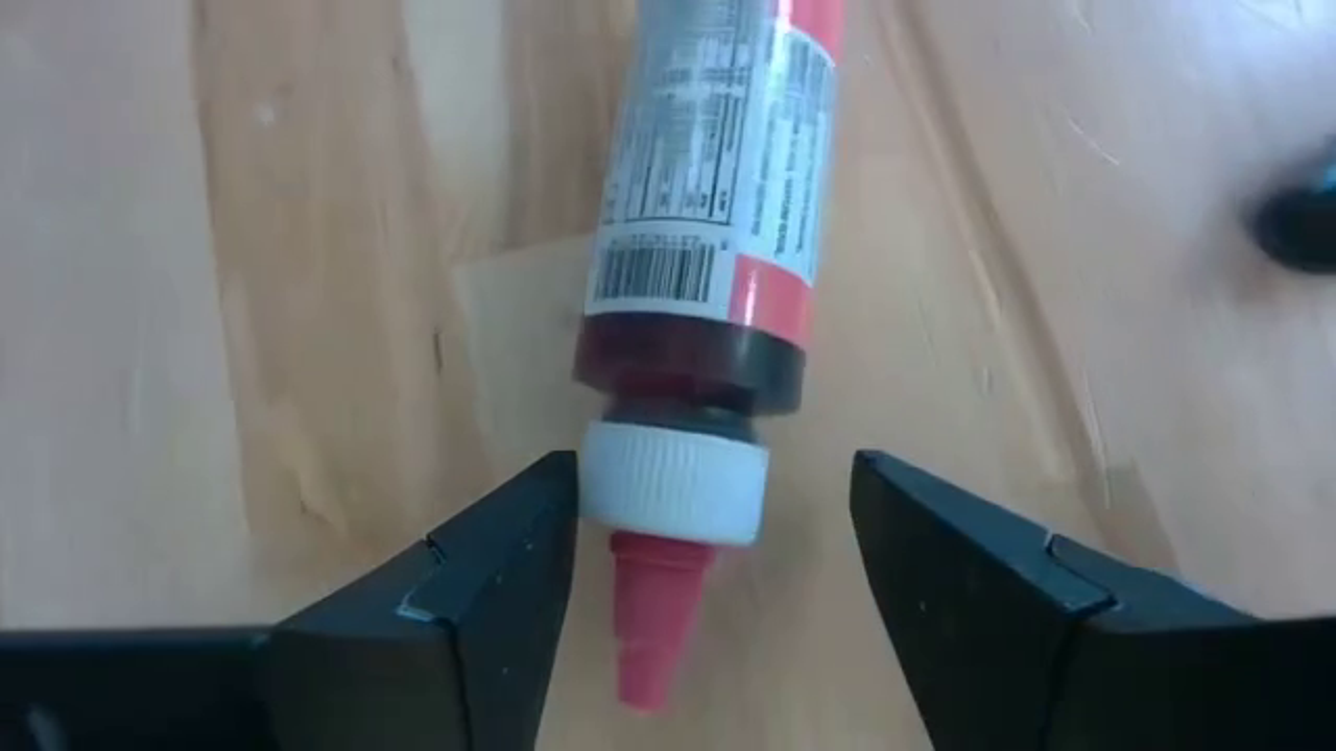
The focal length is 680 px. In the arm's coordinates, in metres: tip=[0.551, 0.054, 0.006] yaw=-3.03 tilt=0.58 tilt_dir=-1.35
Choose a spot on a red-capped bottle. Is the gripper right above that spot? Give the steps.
Red-capped bottle: at (702, 272)
Where the gripper would land: (731, 490)
Error right in the image ~ -0.004 m
Error up in the image ~ 0.027 m
Image right, in the arm's axes = (cos(yaw), sin(yaw)) = (cos(-3.03), sin(-3.03)) = (-0.994, -0.111)
Image up, in the arm's axes = (-sin(yaw), cos(yaw)) = (0.111, -0.994)
Move = error right * image right + error up * image up = -0.004 * (-0.994, -0.111) + 0.027 * (0.111, -0.994) = (0.007, -0.026) m
New position = tip + move = (0.551, 0.054) + (0.007, -0.026) = (0.558, 0.028) m
Distance to move = sqrt(0.007**2 + (-0.026)**2) = 0.027 m
Lined up (within 0.02 m)? 0.027 >= 0.02, so no
